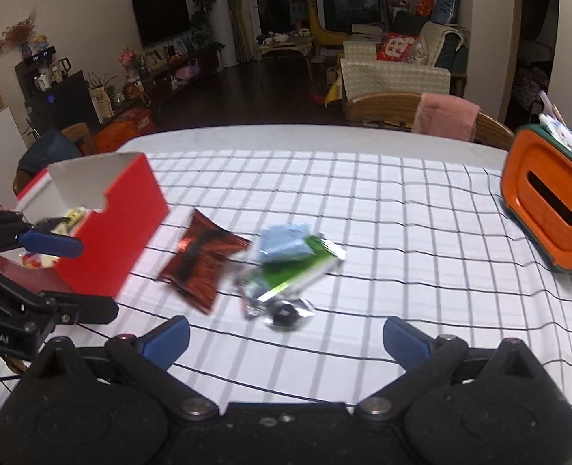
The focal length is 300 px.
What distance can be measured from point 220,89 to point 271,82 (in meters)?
0.612

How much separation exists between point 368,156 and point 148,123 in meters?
2.406

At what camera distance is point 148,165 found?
37.3 cm

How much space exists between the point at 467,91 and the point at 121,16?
10.924 ft

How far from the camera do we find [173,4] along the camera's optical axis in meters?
2.934

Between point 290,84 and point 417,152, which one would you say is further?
point 290,84

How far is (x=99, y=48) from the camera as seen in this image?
7.040ft

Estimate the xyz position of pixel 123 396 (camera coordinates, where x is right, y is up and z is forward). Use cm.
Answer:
(-3.5, -3.5, 5.1)

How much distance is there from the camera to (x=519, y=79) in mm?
2188

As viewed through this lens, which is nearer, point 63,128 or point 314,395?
point 314,395

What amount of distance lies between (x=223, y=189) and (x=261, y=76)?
3540 millimetres

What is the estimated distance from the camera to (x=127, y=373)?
0.064m

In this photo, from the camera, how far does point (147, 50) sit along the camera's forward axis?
2.827m

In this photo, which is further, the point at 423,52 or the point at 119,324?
the point at 423,52

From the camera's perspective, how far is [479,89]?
1.526 m

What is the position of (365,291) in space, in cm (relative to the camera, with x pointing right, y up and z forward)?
(8.2, -6.0, 30.2)

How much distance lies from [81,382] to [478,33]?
2.165 m

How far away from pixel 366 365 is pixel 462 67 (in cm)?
201.7

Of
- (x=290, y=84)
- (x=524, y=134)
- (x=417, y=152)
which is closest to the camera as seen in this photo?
(x=524, y=134)

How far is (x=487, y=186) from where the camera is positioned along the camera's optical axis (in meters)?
0.402

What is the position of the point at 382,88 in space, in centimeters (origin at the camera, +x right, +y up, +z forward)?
(59.2, 89.8, 165.3)

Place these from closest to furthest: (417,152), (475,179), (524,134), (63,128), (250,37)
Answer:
1. (524,134)
2. (475,179)
3. (417,152)
4. (63,128)
5. (250,37)

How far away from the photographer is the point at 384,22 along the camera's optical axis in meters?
3.457
